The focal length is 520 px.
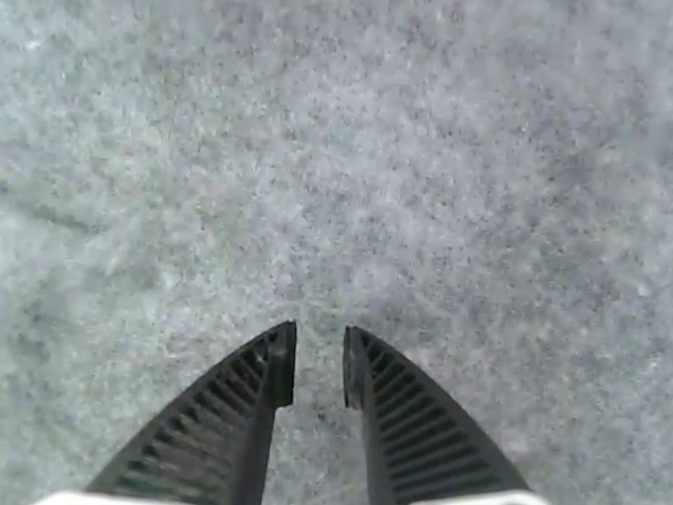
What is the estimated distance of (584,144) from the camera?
15.8 cm

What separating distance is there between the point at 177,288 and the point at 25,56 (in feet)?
0.255

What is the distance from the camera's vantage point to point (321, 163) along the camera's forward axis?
0.151 metres

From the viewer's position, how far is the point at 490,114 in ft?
0.516

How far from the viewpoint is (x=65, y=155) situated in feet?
0.478

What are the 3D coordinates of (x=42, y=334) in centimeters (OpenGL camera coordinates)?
(-7.5, -2.1, -13.8)

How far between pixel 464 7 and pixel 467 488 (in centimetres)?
13.9

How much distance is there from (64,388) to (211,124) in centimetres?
8.0

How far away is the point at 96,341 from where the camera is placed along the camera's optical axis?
139 millimetres

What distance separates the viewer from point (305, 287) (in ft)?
0.475

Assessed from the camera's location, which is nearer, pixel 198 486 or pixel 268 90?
pixel 198 486

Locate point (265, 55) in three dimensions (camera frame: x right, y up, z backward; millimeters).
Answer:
(-21, 57, -154)

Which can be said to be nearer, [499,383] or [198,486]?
[198,486]

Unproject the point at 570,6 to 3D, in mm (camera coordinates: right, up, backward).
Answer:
(74, 77, -164)

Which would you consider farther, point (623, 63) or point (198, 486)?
point (623, 63)

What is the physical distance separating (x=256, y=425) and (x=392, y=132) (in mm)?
93

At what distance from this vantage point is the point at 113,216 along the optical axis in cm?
14.4

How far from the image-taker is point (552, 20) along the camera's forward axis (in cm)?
16.3

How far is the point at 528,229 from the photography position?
15.3 centimetres

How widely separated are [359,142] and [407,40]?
3.6 cm
